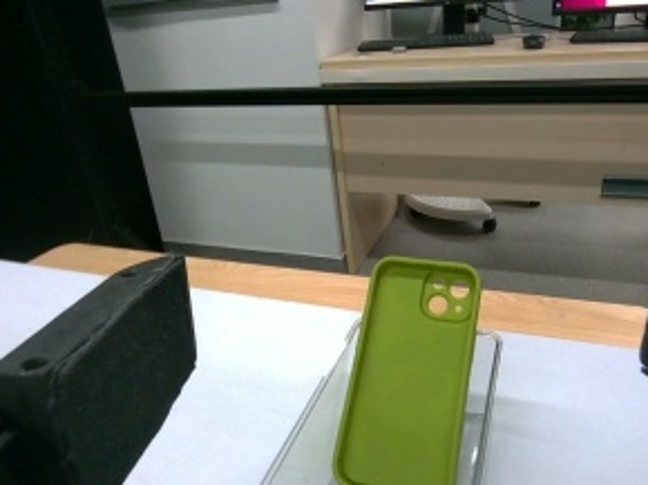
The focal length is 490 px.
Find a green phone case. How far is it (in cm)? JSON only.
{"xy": [403, 412], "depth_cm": 30.5}
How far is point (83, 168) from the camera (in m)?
1.453
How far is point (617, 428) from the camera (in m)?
0.329
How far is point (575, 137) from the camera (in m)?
1.322
